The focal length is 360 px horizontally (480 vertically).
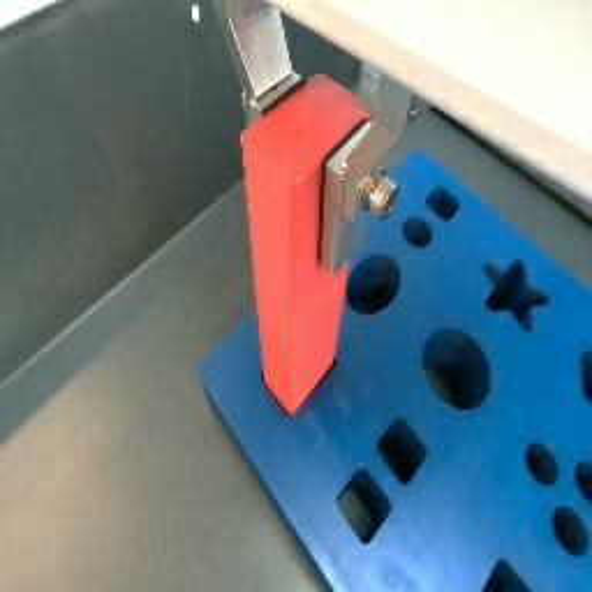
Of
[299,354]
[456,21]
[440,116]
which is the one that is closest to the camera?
[456,21]

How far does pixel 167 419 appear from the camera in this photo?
0.262 metres

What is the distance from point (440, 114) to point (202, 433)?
0.356 m

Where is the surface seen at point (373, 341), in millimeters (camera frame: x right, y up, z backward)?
(54, -22, -233)

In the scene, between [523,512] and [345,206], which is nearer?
[345,206]

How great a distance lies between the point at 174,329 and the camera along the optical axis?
291mm

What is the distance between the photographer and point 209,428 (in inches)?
10.20

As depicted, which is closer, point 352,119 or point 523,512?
point 352,119

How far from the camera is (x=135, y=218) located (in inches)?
11.71

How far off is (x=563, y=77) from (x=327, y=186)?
6.5 centimetres

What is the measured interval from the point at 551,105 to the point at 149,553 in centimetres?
25.9

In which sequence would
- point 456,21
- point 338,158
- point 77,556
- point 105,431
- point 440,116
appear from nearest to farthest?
point 456,21
point 338,158
point 77,556
point 105,431
point 440,116

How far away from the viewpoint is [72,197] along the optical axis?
259 mm

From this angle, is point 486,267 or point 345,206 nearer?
point 345,206

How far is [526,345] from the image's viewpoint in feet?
0.760

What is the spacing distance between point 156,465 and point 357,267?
175 millimetres

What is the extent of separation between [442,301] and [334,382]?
0.290ft

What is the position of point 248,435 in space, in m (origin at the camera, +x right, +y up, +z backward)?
(-0.024, -0.061, -0.209)

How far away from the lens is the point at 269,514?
23.7 centimetres

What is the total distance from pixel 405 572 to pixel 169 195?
26.8cm

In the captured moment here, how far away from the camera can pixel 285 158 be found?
4.36 inches

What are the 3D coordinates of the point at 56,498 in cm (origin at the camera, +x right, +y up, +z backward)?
(-15.6, -10.2, -23.9)

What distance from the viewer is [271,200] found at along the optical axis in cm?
11.8
